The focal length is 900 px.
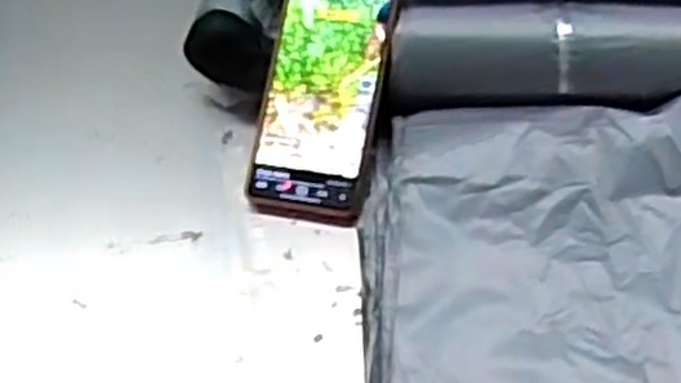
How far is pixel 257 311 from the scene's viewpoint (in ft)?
1.824

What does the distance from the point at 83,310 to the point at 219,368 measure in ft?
0.344

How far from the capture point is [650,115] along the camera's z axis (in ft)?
1.842

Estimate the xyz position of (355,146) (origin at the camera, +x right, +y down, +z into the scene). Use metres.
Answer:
(0.010, -0.030, 0.595)

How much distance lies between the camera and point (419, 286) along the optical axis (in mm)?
520

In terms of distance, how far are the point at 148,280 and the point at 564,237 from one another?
26.2cm

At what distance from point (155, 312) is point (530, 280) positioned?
0.231 meters

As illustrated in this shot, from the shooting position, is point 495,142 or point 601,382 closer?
point 601,382

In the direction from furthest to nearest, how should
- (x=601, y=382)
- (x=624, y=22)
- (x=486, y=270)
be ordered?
(x=624, y=22)
(x=486, y=270)
(x=601, y=382)

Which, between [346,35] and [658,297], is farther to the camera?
[346,35]

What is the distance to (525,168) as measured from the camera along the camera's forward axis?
1.822 ft

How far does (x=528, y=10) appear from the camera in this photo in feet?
1.957

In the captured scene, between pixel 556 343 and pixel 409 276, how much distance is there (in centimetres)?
9.1

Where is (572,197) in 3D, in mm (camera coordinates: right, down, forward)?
(140, 4, 544)

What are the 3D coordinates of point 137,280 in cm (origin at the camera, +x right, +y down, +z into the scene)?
(-13.1, 5.7, 58.3)

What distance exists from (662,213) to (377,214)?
0.557 ft

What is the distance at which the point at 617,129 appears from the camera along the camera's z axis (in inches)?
21.99

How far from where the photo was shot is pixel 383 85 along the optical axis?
60.7 cm

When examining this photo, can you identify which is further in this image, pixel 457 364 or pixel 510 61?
pixel 510 61

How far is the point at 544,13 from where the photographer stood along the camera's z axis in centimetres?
59.3

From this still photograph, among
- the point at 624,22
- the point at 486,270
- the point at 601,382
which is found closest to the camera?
the point at 601,382

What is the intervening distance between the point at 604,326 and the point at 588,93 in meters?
0.167

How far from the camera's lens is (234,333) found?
54.8 centimetres
